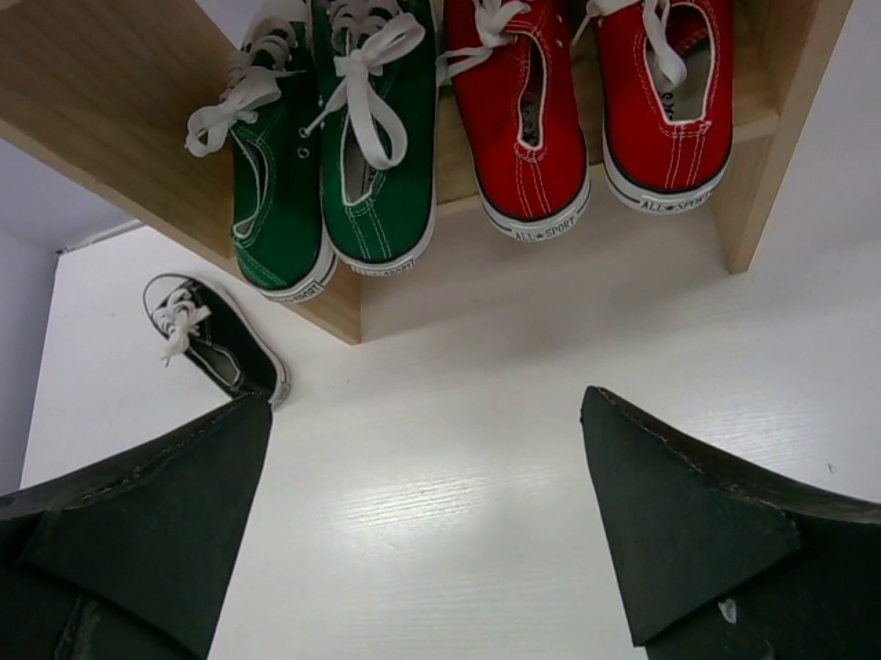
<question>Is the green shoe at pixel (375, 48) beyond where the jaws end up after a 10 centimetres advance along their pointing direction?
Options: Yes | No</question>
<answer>Yes</answer>
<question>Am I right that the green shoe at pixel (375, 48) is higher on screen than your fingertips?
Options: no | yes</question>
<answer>yes</answer>
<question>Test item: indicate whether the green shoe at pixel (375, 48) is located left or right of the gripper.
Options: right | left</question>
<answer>left</answer>
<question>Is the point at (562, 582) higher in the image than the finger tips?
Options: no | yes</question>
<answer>no</answer>
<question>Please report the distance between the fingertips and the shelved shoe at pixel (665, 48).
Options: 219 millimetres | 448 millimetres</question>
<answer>219 millimetres</answer>
